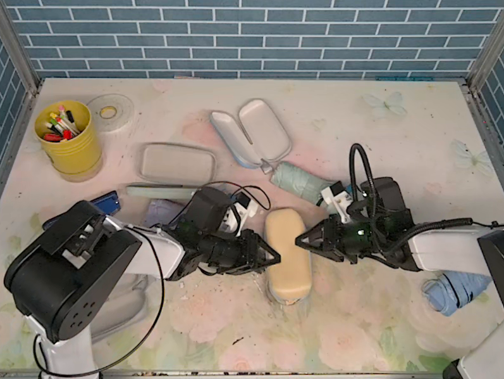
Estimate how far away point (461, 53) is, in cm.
121.3
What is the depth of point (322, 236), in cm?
86.4
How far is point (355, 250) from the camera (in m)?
0.825
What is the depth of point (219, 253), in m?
0.809
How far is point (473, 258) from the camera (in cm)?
57.1
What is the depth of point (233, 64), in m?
1.230
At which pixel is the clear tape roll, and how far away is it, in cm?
(110, 113), 116.5 cm
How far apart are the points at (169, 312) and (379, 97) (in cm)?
73.9
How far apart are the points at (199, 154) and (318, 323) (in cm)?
42.4
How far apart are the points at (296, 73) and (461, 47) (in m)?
0.427
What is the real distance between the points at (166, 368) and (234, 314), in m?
0.149
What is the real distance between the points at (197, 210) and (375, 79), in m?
0.726
